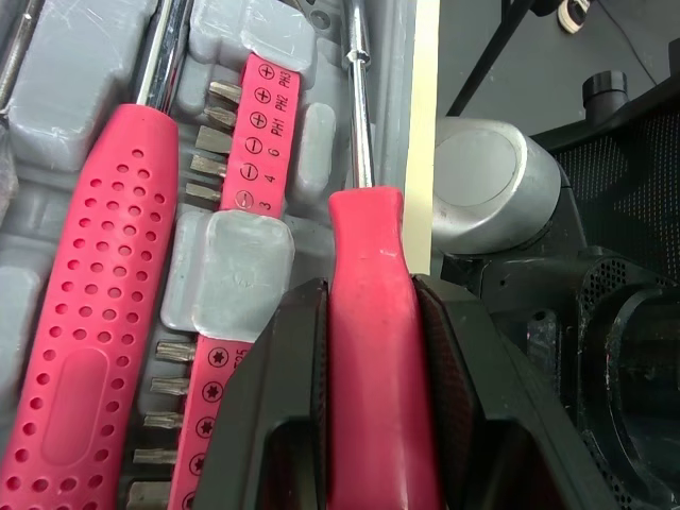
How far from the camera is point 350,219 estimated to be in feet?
0.31

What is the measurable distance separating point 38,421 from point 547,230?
0.878ft

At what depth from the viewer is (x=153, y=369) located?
0.316ft

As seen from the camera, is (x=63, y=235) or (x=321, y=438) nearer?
(x=321, y=438)

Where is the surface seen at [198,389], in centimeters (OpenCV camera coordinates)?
(-3.2, 3.0, 9.3)

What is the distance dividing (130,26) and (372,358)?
100 mm

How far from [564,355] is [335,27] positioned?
0.17 meters

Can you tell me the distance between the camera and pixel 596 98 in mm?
461

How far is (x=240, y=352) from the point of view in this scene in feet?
0.33

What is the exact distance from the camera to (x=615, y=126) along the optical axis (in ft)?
1.45

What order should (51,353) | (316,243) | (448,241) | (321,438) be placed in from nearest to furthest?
(321,438) < (51,353) < (316,243) < (448,241)

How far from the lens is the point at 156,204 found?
0.10m

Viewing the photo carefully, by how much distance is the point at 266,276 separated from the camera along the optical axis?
10.4 cm

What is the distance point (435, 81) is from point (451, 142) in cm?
10.1

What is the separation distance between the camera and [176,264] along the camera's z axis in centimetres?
9.8

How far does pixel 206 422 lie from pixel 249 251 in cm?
4.1

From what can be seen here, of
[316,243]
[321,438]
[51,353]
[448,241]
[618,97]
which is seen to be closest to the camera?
[321,438]

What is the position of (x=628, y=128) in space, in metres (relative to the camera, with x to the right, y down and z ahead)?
(0.314, -0.138, 0.440)

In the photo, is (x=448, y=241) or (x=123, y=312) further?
(x=448, y=241)

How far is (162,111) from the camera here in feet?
0.34

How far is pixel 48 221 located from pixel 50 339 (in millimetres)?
28

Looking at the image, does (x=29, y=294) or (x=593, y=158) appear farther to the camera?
(x=593, y=158)

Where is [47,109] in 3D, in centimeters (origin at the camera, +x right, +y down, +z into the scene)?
(-6.4, -3.2, 9.1)
